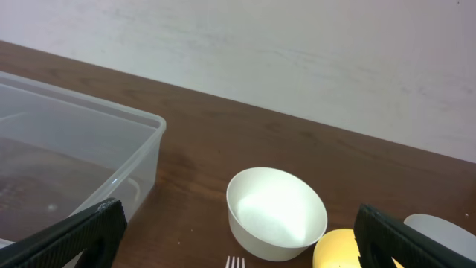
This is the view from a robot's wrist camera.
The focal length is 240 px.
To centre the container at (79, 141) in the photo, should the container at (79, 141) be slid left or right, as seen from the camera?
A. right
B. left
A

Which side edge of the image is the container at (79, 141) not close to, right or left?
A. right
B. left
A

